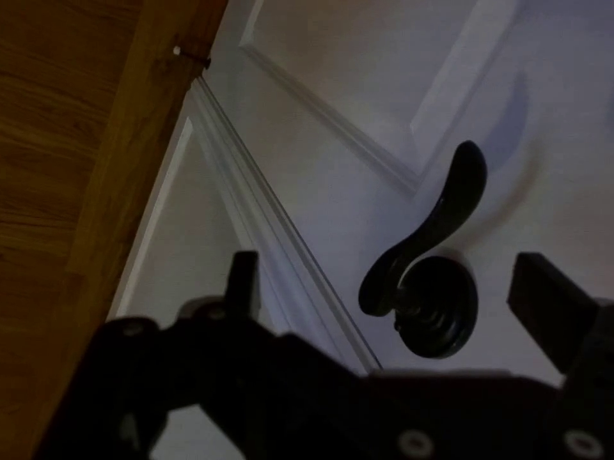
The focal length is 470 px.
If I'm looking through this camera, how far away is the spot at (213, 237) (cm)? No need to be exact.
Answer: 71cm.
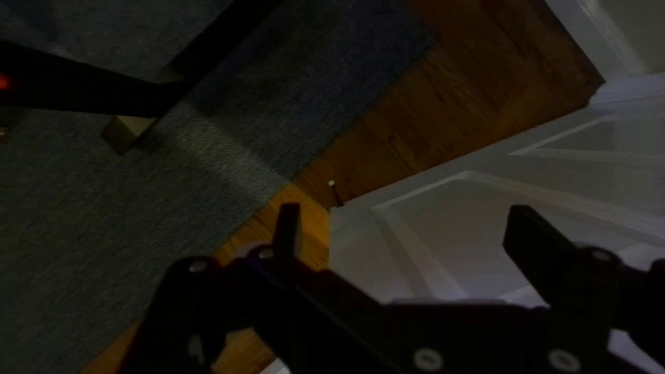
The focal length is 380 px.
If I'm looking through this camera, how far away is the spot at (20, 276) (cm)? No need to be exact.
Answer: 116cm.
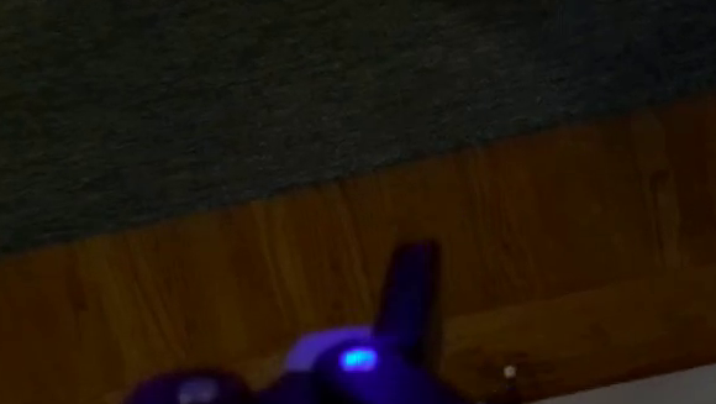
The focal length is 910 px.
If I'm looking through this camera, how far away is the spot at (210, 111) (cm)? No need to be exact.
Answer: 136cm.
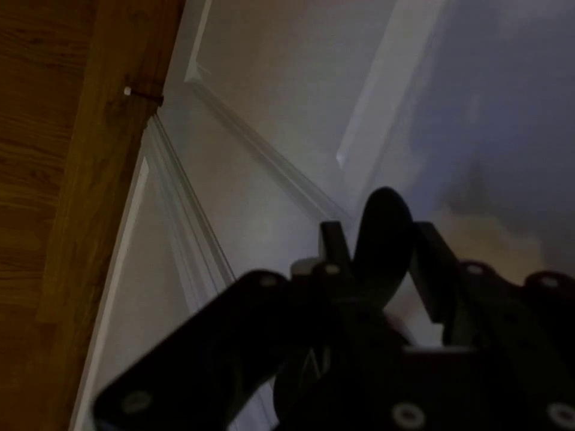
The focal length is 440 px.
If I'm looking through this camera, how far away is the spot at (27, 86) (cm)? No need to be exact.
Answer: 90cm.
